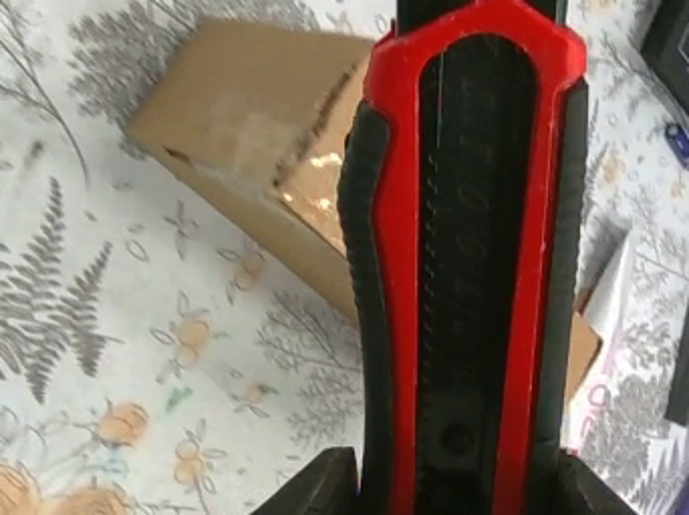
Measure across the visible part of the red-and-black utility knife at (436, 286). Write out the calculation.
True size ≈ 3.1 cm
Edges: (356, 280), (570, 298)
Size in pixels = √((570 - 356)² + (298 - 280)²) = 215 px
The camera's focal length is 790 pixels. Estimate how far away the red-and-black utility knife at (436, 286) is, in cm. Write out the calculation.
Depth = focal length × true size / size in pixels = 790 × 3.1 / 215 = 11.4 cm
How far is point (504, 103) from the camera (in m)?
0.102
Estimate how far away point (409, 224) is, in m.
0.105
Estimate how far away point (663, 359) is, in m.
0.594
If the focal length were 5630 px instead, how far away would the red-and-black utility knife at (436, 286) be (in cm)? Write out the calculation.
Depth = focal length × true size / size in pixels = 5630 × 3.1 / 215 = 81.2 cm
